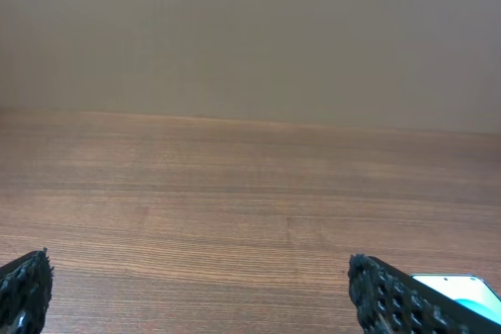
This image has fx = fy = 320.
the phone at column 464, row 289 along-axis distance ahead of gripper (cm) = 13.9
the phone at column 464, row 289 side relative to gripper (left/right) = right
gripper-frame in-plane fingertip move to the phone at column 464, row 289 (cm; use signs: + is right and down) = (23.9, 16.6)
